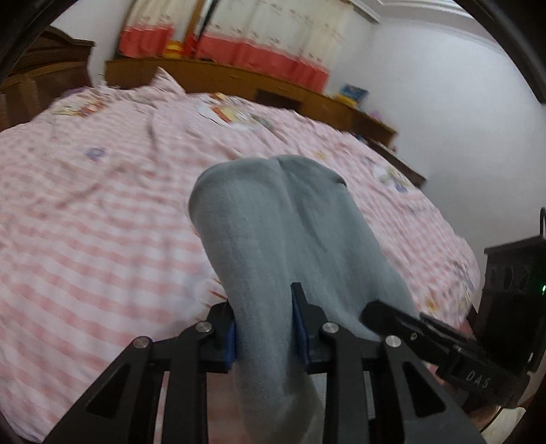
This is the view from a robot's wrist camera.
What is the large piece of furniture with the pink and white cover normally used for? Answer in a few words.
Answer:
Sleeping or resting
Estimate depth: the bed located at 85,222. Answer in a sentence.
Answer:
That's 23.5 cm.
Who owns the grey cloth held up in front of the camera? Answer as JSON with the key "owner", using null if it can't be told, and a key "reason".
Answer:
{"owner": null, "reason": "The photo can't show who owns the cloth."}
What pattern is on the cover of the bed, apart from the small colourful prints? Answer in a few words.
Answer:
Pink and white checks
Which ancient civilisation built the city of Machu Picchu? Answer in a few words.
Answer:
The Inca
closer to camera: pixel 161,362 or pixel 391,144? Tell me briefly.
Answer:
Pixel 161,362.
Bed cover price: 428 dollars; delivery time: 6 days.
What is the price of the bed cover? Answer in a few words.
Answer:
428 dollars
